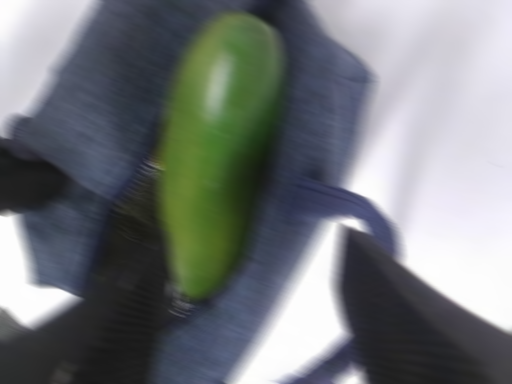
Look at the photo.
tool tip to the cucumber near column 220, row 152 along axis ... 32 millimetres
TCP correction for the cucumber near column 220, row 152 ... left by 11 millimetres / up by 24 millimetres
